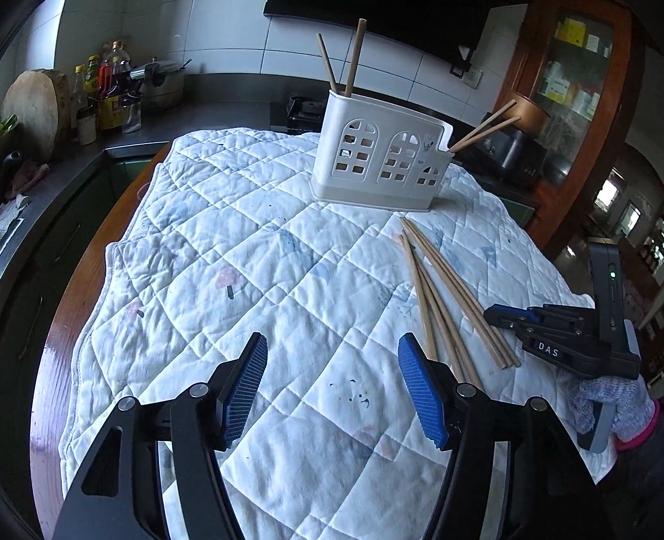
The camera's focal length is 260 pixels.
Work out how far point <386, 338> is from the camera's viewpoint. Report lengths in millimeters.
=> Around 215 millimetres.
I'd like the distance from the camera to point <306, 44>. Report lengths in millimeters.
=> Around 749 millimetres.
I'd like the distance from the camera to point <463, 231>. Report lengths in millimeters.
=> Around 387 millimetres.
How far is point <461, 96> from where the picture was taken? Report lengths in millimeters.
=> Around 987 millimetres.
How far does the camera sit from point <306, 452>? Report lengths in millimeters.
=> Around 138 millimetres.
